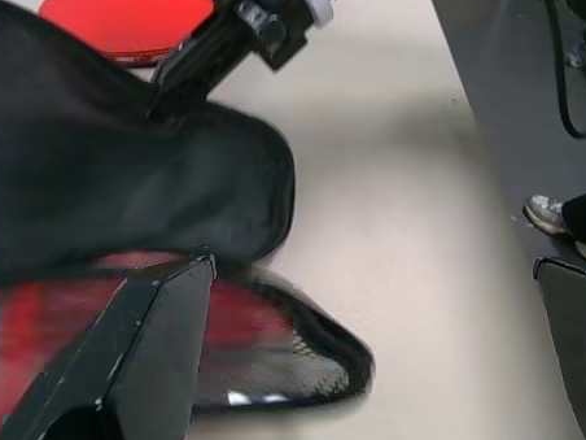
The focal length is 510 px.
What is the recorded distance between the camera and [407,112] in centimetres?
37.3

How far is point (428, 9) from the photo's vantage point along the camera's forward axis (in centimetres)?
50.0

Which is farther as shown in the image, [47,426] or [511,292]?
[511,292]

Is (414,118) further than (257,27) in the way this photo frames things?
Yes

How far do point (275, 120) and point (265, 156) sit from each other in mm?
44

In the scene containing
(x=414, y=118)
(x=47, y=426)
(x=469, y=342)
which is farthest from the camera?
(x=414, y=118)

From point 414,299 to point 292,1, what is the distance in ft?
0.53

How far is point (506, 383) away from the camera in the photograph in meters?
0.23

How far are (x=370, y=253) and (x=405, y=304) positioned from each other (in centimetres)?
3.5

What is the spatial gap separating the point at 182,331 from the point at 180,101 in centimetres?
23.3

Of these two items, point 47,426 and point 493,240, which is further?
point 493,240

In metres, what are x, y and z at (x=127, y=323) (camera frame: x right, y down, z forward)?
(-0.022, 0.014, 0.070)

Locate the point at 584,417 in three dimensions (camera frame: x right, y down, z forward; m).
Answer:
(0.049, 0.033, 0.081)

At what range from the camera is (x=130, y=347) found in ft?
0.22

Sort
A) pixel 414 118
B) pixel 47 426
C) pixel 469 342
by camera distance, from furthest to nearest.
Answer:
pixel 414 118 > pixel 469 342 > pixel 47 426

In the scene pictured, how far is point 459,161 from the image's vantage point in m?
0.34

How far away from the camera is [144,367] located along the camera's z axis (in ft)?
0.22

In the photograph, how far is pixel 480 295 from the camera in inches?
10.27

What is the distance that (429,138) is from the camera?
35.3cm

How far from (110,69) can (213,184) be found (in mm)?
84

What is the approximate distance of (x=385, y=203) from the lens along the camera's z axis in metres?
0.30

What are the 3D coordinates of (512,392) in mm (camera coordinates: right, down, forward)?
(100, 79, 223)
